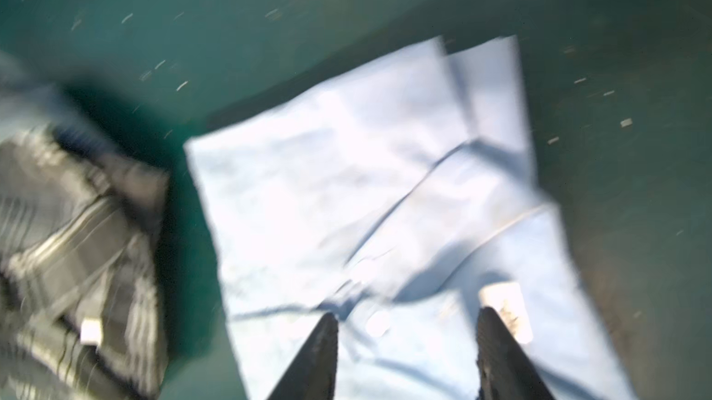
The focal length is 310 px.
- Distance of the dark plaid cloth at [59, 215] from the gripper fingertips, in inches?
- 11.6 inches
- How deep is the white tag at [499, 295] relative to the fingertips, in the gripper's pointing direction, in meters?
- 0.055 meters
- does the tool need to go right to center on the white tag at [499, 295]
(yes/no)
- Yes
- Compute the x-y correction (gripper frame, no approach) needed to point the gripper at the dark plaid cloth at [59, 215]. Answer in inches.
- 10.3 inches left / 1.9 inches down
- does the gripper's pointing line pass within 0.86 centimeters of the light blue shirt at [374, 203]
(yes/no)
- No
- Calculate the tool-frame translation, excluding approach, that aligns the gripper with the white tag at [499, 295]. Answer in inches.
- 2.0 inches right / 1.6 inches down
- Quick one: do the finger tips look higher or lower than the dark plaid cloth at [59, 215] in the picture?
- Lower
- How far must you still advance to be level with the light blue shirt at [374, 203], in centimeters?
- 8.9 centimeters
